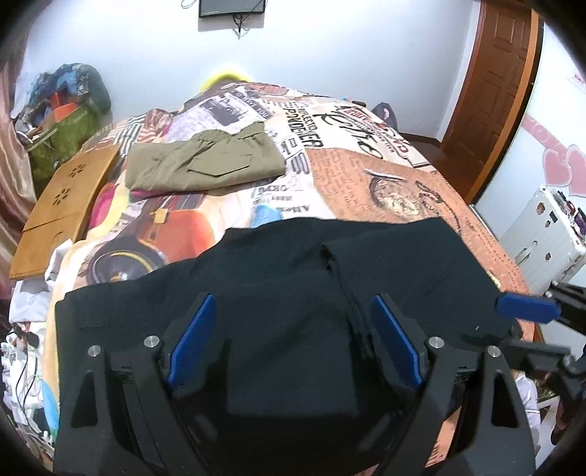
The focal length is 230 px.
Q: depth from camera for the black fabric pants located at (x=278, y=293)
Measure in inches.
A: The distance between the camera and the black fabric pants located at (x=278, y=293) comes out to 6.8 in.
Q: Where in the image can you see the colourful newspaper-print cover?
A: (x=366, y=176)
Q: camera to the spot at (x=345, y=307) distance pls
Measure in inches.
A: From the lens, the spot at (x=345, y=307) is about 6.6 in away.
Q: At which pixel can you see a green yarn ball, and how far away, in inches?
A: I don't see any green yarn ball in this image.
